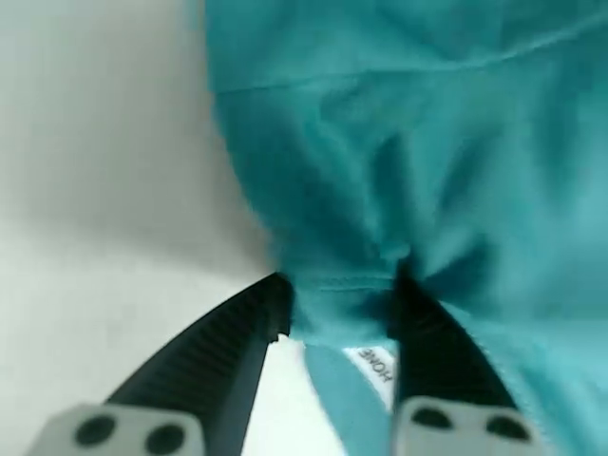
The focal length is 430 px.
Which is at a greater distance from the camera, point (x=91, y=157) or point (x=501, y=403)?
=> Point (x=91, y=157).
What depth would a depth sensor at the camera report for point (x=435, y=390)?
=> 0.084 m.
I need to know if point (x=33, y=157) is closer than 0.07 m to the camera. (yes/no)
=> no
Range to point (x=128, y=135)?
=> About 0.104 m from the camera.
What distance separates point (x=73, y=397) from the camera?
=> 0.141 m.
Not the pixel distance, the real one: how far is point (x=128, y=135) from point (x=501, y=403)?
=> My estimate is 0.100 m.
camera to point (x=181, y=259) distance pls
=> Maybe 0.120 m.
